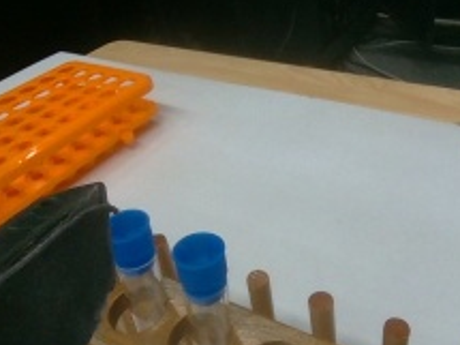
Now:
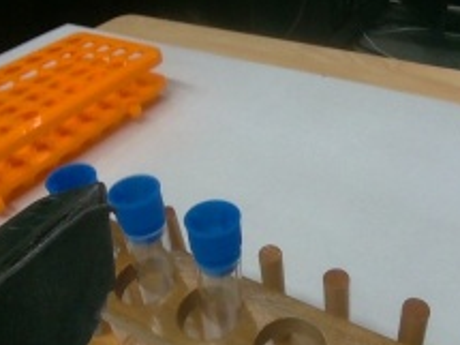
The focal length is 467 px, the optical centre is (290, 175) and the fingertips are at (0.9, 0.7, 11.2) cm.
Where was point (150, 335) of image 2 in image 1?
out of view
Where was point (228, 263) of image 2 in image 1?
[215, 292]
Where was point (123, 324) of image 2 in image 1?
out of view
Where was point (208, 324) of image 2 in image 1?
out of view
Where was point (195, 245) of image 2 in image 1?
[183, 276]
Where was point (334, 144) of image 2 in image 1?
[322, 166]
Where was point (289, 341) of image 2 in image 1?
out of view
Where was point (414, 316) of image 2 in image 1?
[395, 335]
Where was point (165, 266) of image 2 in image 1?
[157, 294]
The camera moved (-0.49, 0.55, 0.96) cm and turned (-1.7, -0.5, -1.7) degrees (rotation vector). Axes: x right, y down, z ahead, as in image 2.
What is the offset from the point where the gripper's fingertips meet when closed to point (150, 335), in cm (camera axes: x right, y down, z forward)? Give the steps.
In image 1: out of view, so can't triangulate
Depth ≈ 15.3 cm
Right of the camera = (x − centre x) × depth / focal length = (150 − 290) × 15.3 / 467 = -4.6 cm
Down from the camera = (y − centre y) × depth / focal length = (335 − 175) × 15.3 / 467 = 5.2 cm
From the fingertips = (right, down, depth) − fingertips = (-4.6, 5.2, 15.3) − (0.9, 0.7, 11.2) = (-5.5, 4.5, 4.1) cm
Would the fingertips close on that exact spot? no
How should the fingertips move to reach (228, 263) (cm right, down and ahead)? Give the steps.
In image 1: (215, 292)
Lens distortion: small
Corrected for the turn = (215, 292) rotated by (1.7, 0.5, 1.7) degrees = (216, 275)
Disparity in x = 216 − 228 = -12 px
Pixels from centre = 216 − 290 = -74 px
Depth = (focal length × move right − pixels from centre × move ahead) / disparity = (467 × (-0.49) − (-74) × 0.96) / (-12) = (-228.83 − (-71.04)) / (-12) = -157.79 / (-12) = 13.1 cm
Right of the camera = (x − centre x) × depth / focal length = (228 − 290) × 13.1 / 467 = -1.7 cm
Down from the camera = (y − centre y) × depth / focal length = (263 − 175) × 13.1 / 467 = 2.5 cm
From the fingertips = (right, down, depth) − fingertips = (-1.7, 2.5, 13.1) − (0.9, 0.7, 11.2) = (-2.6, 1.8, 1.9) cm
Would the fingertips close on that exact spot? no
